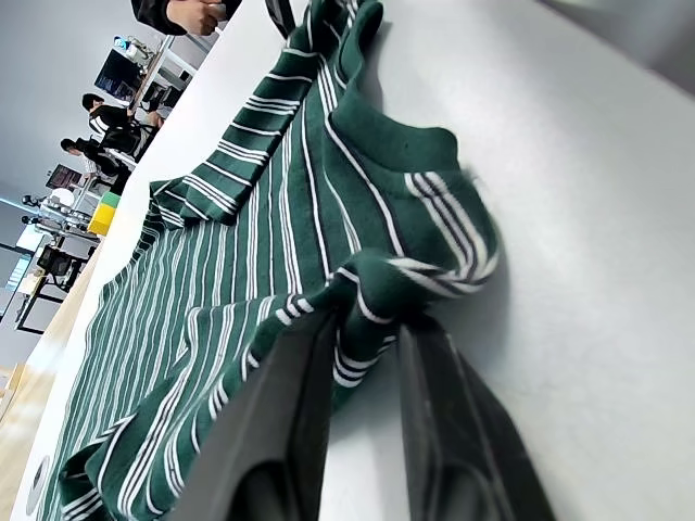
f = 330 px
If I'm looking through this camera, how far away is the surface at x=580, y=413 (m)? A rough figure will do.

Around 0.08 meters

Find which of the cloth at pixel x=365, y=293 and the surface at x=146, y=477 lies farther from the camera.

The surface at x=146, y=477

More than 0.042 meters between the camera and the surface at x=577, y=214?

Yes

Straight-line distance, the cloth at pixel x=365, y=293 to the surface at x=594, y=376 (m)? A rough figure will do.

Around 0.06 meters

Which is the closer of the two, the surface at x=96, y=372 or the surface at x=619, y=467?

The surface at x=619, y=467

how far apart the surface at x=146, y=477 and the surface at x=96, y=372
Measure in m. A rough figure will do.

Around 0.24 meters

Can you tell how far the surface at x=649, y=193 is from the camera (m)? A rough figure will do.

Around 0.08 meters

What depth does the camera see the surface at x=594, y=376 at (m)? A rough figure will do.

Around 0.08 meters

